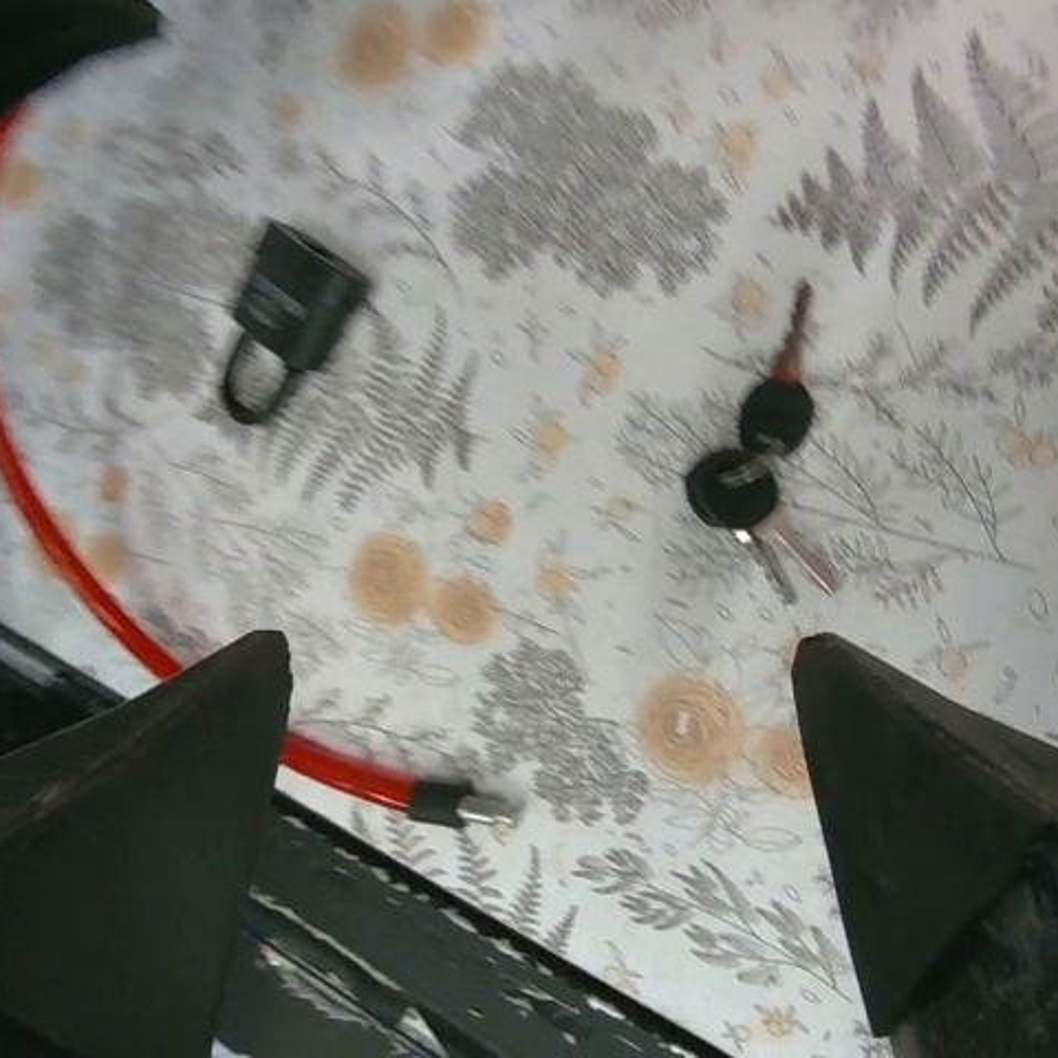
Am I right that the black padlock near x=300, y=296 is wider than 20 millimetres? Return a boolean. True
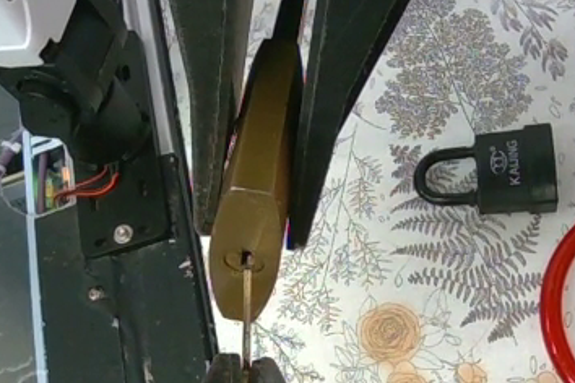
Am I right that the small black padlock near x=515, y=154 is wider than 110 millimetres? Return a boolean. False
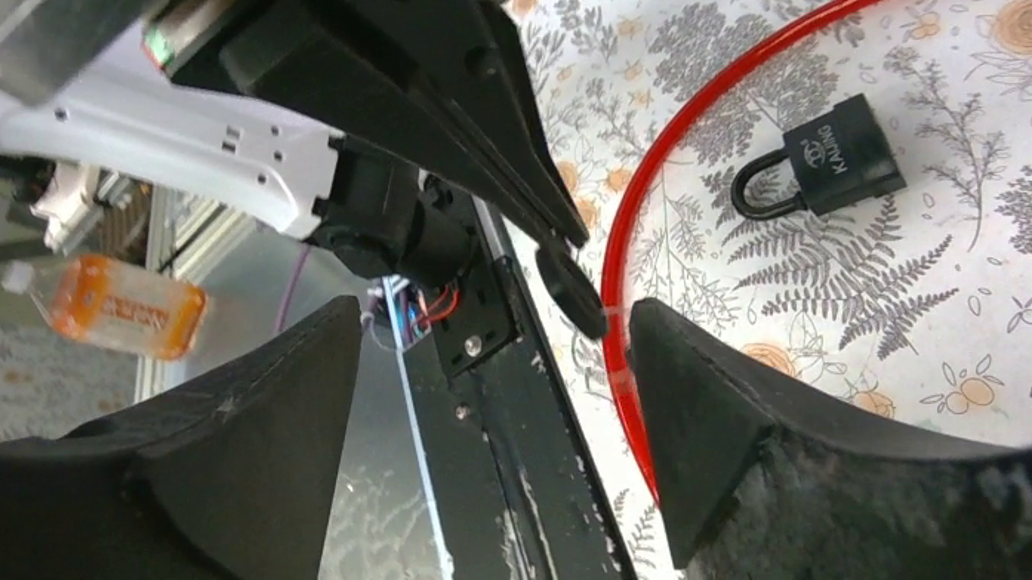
Am I right that the orange bottle near x=111, y=305 is wider than 200 millimetres? Return a boolean. False
